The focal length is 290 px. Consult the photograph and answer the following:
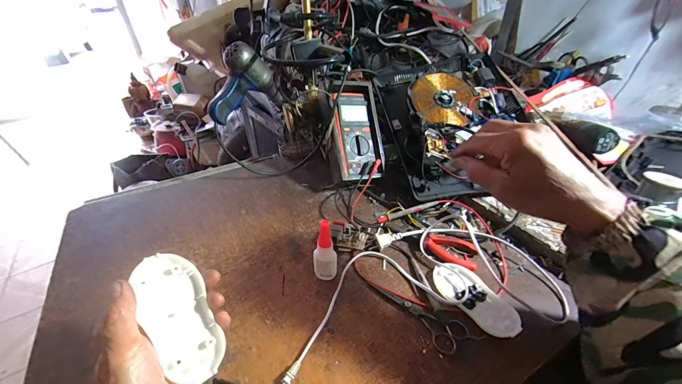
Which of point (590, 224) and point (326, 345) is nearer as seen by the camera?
point (590, 224)

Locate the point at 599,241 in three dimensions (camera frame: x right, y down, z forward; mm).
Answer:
(224, 43, 253)

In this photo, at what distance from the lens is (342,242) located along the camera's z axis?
0.474m

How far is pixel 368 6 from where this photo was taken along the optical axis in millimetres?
1027

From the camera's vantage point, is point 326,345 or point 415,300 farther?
point 415,300

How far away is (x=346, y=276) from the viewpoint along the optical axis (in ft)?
1.405

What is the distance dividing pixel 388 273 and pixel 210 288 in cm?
25.0

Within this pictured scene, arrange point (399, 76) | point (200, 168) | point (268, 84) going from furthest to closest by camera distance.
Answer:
1. point (200, 168)
2. point (399, 76)
3. point (268, 84)

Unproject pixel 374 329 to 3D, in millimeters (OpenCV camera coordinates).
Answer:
(42, 172, 367)

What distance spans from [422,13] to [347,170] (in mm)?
791

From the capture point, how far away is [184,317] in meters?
0.280

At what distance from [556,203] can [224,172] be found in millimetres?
615

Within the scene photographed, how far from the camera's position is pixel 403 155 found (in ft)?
1.907

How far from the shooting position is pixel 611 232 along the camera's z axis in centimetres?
24.7

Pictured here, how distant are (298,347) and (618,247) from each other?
0.330 metres

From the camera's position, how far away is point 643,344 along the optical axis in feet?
0.854

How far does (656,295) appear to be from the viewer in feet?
0.804

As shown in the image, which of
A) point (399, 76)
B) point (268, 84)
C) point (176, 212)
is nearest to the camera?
point (176, 212)

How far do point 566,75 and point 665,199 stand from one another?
1.880 ft

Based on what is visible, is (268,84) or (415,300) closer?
(415,300)

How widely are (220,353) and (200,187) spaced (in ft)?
1.384

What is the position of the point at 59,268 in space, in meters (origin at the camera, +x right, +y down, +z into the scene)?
(-0.416, 0.112, 0.432)

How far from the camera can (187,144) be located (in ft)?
6.897
